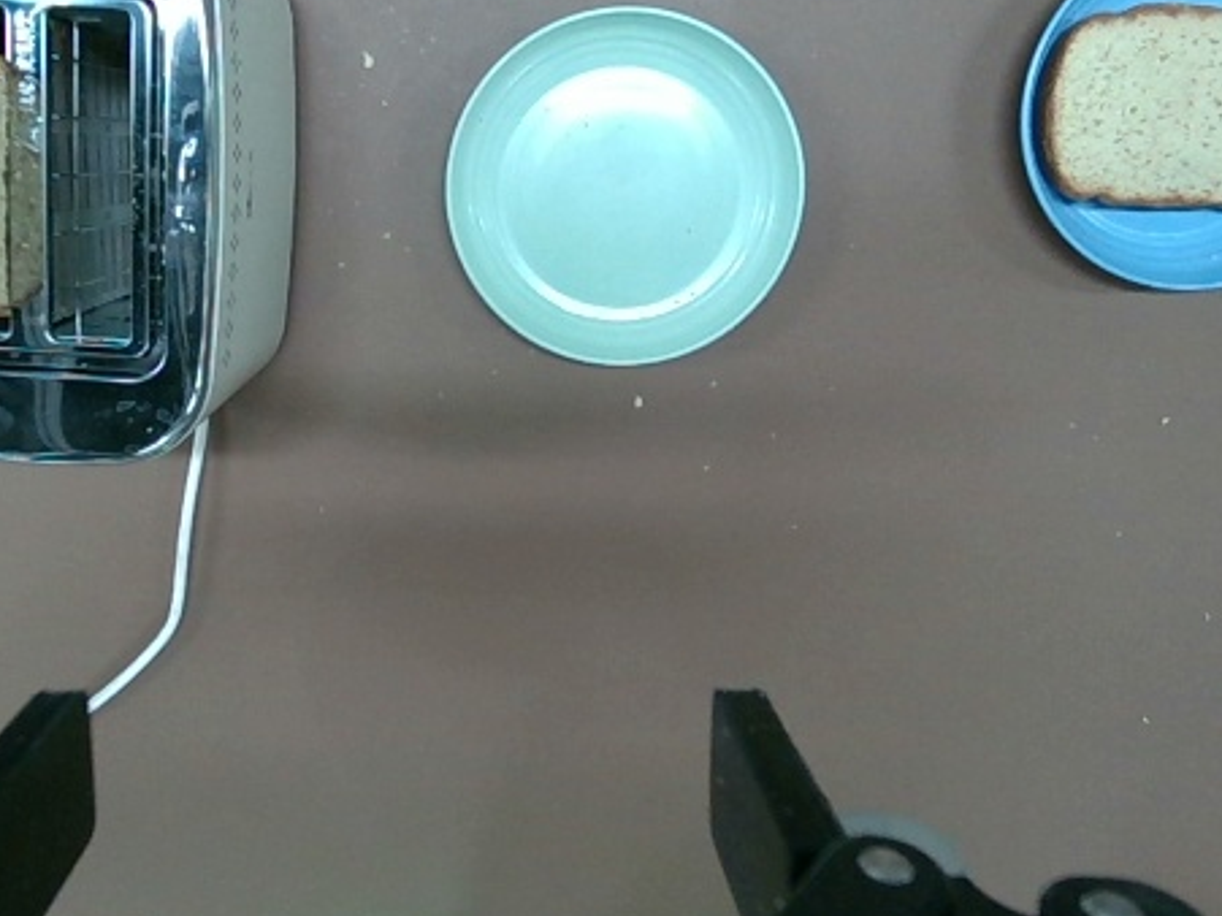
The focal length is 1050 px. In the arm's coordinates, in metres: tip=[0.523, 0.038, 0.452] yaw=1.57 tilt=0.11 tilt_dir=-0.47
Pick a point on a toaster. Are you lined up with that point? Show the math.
Toaster: pixel (234, 169)
Spot straight below the gripper: (491, 283)
Gap right in the image ≈ -0.108 m
Gap up in the image ≈ 0.073 m
Image right, in the arm's axes = (cos(yaw), sin(yaw)) = (cos(1.57), sin(1.57)) = (0.001, 1.000)
Image up, in the arm's axes = (-sin(yaw), cos(yaw)) = (-1.000, 0.001)
Move = gap right * image right + gap up * image up = -0.108 * (0.001, 1.000) + 0.073 * (-1.000, 0.001) = (-0.073, -0.108) m
Target = tip + move = (0.523, 0.038) + (-0.073, -0.108) = (0.450, -0.070) m
Distance to move = sqrt((-0.073)^2 + (-0.108)^2) = 0.130 m
Lined up (within 0.02 m)? 0.130 >= 0.02, so no
